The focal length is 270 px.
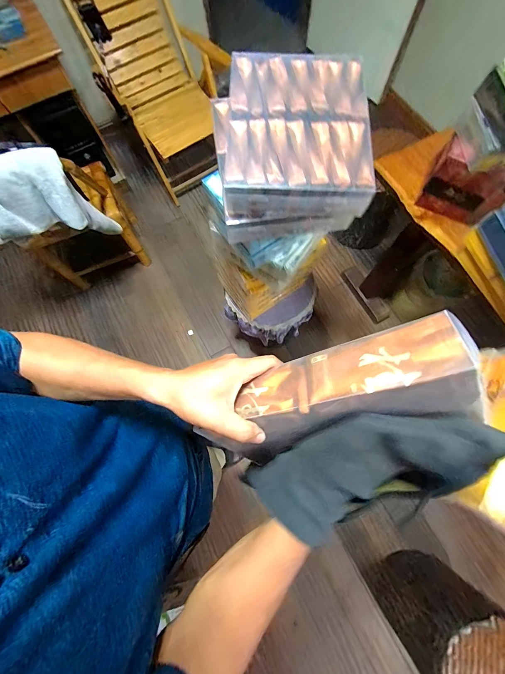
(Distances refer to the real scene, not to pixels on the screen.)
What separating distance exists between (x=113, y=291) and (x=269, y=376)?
174.8cm

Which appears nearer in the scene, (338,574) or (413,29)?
(338,574)

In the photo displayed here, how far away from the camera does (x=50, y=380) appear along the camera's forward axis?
308 mm

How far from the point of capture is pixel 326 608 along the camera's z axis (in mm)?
1302

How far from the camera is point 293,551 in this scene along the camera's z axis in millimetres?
276

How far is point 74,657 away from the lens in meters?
0.18

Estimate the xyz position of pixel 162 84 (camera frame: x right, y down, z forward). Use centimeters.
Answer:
(-51.7, -145.0, 154.1)

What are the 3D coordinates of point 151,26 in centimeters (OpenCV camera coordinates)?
(-53.3, -163.8, 141.5)

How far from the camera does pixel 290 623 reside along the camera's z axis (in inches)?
54.29

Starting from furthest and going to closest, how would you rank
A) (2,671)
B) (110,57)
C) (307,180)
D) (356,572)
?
(110,57) > (356,572) > (307,180) > (2,671)

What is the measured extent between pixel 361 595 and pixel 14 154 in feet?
6.97

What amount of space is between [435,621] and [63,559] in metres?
1.29

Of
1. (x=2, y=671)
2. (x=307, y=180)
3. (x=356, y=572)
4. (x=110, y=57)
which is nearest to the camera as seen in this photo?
(x=2, y=671)

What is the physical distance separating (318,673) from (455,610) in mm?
814

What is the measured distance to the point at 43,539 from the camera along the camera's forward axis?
19.7cm

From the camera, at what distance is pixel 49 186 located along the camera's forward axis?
2.781 feet

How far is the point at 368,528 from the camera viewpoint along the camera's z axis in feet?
4.46

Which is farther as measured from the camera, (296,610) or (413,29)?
(413,29)

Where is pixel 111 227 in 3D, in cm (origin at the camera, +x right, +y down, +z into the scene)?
(-62.5, -48.4, 118.6)

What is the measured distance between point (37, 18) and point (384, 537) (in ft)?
9.28

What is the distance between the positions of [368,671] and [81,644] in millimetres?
1638

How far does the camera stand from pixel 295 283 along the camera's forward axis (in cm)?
100.3

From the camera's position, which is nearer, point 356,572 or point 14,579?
point 14,579
